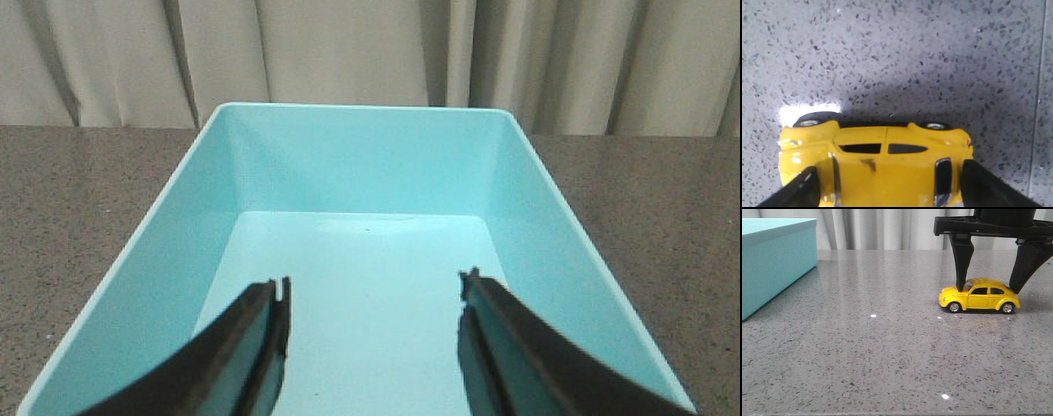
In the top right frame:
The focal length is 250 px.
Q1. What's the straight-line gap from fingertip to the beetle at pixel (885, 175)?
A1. 0.9 cm

